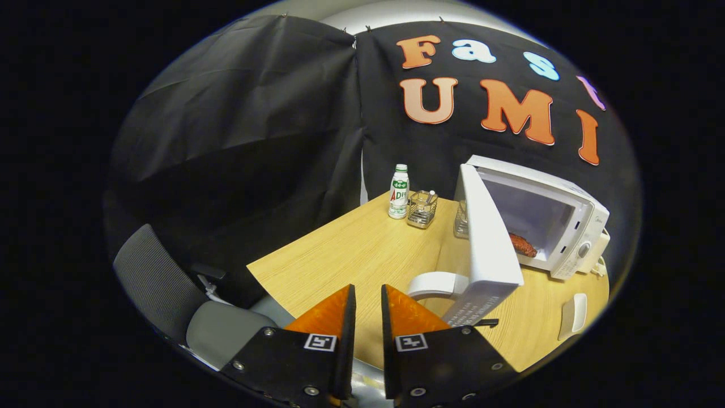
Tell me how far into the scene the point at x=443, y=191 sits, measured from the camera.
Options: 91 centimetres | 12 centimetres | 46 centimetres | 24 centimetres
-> 91 centimetres
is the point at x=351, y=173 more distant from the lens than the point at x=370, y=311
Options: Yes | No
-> Yes
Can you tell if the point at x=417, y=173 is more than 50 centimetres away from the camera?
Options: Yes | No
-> Yes
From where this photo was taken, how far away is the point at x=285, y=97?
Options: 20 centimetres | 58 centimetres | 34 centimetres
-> 58 centimetres
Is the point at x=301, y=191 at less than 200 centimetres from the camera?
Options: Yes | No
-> Yes
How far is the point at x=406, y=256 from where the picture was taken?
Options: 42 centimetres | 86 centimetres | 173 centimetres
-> 42 centimetres
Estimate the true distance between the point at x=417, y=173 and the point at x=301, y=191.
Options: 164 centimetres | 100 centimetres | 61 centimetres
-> 61 centimetres
